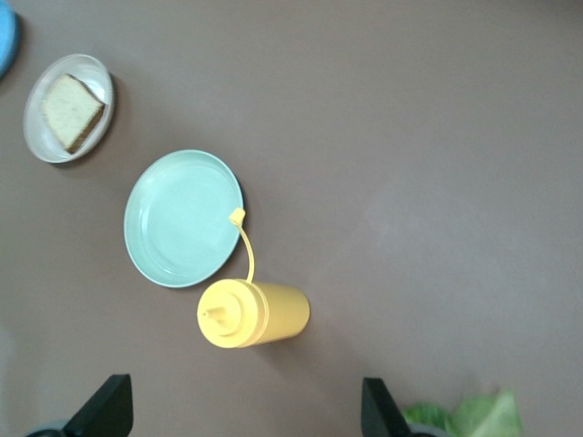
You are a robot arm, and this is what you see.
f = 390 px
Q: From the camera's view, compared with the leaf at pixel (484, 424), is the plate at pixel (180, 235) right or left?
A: Left.
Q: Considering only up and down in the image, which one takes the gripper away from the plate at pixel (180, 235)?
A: Down.
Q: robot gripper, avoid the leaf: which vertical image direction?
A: Up.
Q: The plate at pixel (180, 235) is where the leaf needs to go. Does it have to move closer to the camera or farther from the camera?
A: Farther.
